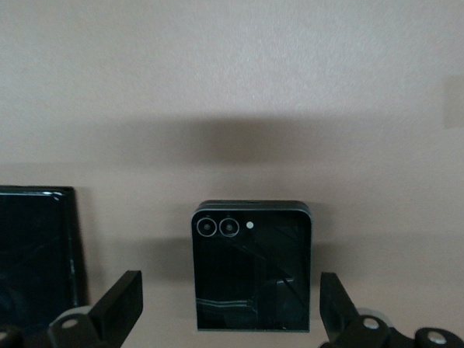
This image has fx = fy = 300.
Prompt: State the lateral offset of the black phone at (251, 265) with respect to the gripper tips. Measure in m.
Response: right 0.010

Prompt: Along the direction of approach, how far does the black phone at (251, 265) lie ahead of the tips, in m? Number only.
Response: 0.011

